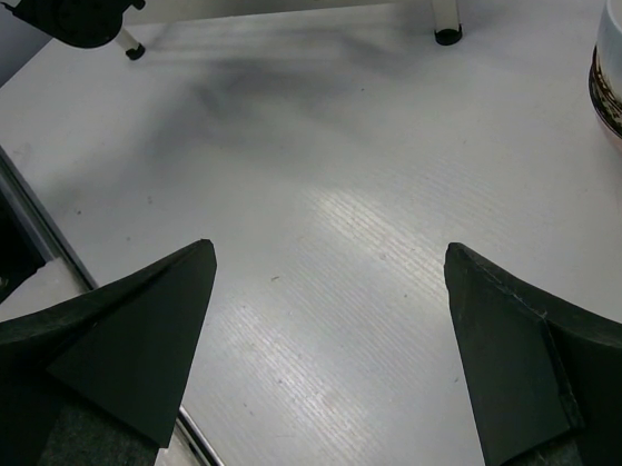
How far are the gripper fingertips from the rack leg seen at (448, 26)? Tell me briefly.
I'd put it at 29.2 cm.
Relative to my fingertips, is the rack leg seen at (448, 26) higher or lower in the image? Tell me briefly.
The rack leg seen at (448, 26) is higher in the image.
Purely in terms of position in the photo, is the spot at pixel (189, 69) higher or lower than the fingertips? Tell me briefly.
In the photo, the spot at pixel (189, 69) appears higher than the fingertips.
